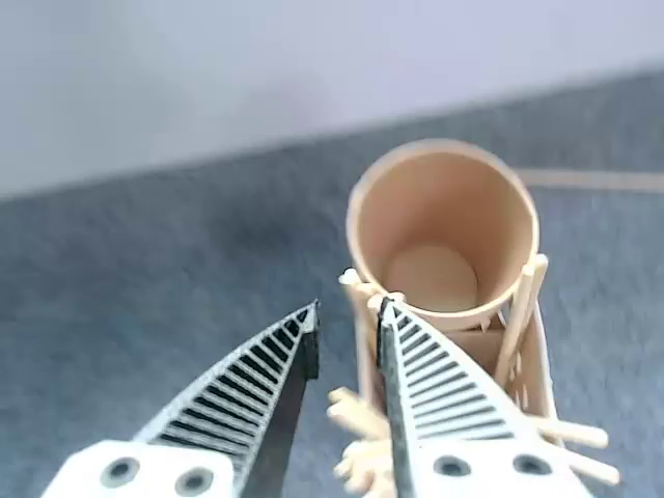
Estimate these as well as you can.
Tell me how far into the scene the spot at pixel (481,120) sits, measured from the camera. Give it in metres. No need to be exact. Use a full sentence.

The distance from the camera to the spot at pixel (481,120) is 0.44 m.

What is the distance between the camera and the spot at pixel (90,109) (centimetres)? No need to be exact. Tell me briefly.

The depth of the spot at pixel (90,109) is 39 cm.

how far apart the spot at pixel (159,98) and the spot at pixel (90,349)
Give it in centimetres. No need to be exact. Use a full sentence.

In the real scene, the spot at pixel (159,98) and the spot at pixel (90,349) are separated by 21 cm, point to point.

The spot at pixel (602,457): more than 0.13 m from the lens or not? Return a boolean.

true

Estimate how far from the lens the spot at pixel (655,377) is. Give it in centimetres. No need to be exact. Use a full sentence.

From where the picture was taken, the spot at pixel (655,377) is about 33 cm away.

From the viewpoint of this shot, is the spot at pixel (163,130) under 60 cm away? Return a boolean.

true

